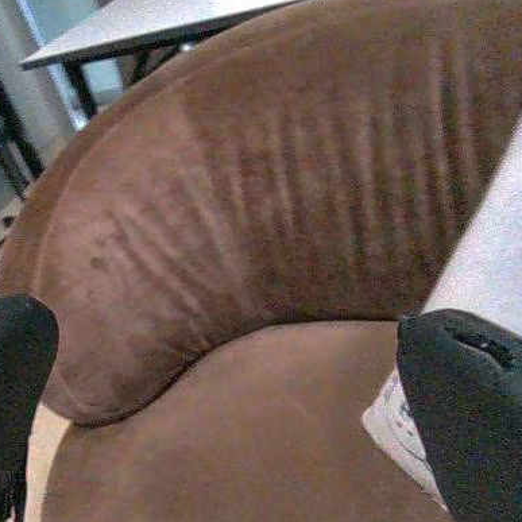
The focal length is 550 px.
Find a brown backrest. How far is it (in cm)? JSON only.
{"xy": [294, 173], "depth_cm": 66.0}
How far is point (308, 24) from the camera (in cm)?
64.7
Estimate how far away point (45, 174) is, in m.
0.71
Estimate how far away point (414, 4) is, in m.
0.59
